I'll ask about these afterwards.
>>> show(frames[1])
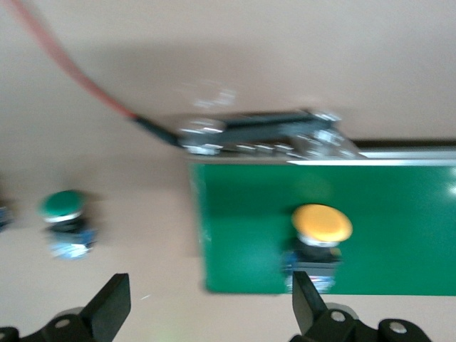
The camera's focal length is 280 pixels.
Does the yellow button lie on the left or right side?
Right
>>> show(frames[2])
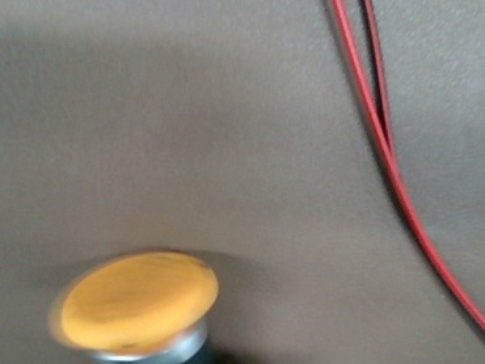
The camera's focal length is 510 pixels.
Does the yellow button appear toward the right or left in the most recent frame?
Left
